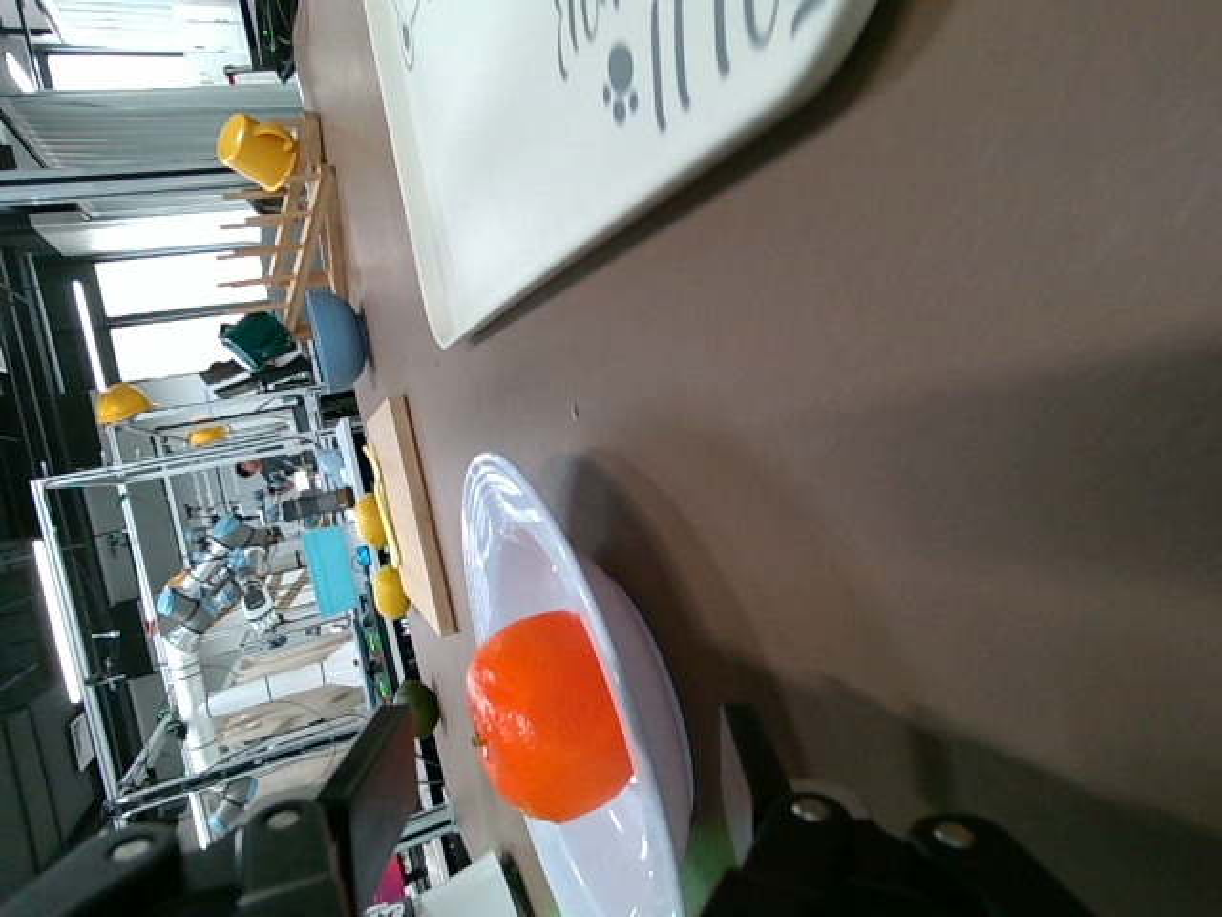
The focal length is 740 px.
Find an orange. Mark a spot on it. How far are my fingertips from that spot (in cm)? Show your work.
Where the fingertips would meet: pixel (566, 730), depth: about 16.4 cm
Orange: pixel (548, 736), depth: about 24.6 cm
Forward = object depth - fingertip depth = 24.6 - 16.4 = 8.2 cm
Right of the fingertips: about -1.1 cm
Down from the fingertips: about 3.2 cm
Total distance = sqrt(forward^2 + right^2 + down^2) = sqrt(8.2^2 + (-1.1)^2 + 3.2^2) = 8.9 cm
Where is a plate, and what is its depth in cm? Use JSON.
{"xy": [608, 860], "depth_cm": 30.2}
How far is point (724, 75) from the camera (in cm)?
15.4
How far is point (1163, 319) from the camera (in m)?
0.090
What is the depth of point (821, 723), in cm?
17.4
